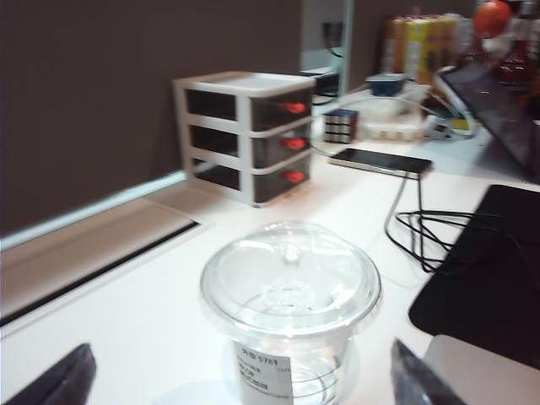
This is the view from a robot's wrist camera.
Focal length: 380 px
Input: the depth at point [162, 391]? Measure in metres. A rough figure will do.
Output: Roughly 0.26 metres.
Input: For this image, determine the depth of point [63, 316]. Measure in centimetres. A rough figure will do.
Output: It's about 33 centimetres away.
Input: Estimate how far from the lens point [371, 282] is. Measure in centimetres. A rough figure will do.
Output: Roughly 20 centimetres.
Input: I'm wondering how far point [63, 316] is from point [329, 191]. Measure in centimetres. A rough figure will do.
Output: Straight line: 37 centimetres.
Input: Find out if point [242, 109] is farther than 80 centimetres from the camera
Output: No.
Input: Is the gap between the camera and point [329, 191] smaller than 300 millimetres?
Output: No.
